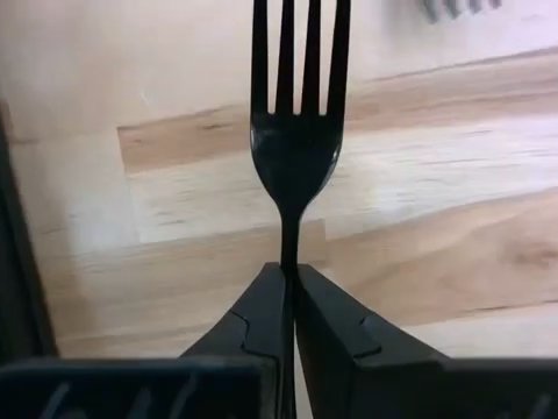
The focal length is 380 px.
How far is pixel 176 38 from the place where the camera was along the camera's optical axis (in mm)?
126

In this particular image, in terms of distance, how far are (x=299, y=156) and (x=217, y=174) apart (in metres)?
0.04

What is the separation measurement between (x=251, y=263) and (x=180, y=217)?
0.03 meters

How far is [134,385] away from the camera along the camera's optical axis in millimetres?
34

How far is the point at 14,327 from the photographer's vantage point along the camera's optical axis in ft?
0.41

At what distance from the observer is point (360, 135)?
128mm

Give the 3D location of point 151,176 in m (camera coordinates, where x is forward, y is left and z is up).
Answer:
(0.133, 0.046, 0.012)

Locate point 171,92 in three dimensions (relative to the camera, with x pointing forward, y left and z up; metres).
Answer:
(0.129, 0.038, 0.041)

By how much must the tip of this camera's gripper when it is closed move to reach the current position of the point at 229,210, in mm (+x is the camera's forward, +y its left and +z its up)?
(24, 21, 20)

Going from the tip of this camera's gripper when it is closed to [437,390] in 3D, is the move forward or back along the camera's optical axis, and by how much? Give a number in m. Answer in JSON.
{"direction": "back", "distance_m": 0.071}

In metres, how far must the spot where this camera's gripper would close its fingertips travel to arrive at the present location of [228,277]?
0.04

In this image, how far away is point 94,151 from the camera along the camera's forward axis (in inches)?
5.23

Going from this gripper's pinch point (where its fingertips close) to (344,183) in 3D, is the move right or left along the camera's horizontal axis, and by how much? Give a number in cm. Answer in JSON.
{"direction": "right", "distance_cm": 1.9}

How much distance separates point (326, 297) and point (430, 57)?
0.09 m

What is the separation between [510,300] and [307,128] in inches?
3.77

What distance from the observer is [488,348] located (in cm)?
13.7

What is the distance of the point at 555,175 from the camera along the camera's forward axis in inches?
5.01

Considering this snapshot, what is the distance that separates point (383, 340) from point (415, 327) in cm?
8.2

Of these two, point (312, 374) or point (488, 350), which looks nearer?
point (312, 374)

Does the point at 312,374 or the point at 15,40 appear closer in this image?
the point at 312,374

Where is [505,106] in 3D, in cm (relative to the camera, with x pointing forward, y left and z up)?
(12.5, -7.2, 3.3)

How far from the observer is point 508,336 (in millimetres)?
136

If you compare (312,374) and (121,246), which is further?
(121,246)

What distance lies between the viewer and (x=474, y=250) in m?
0.13
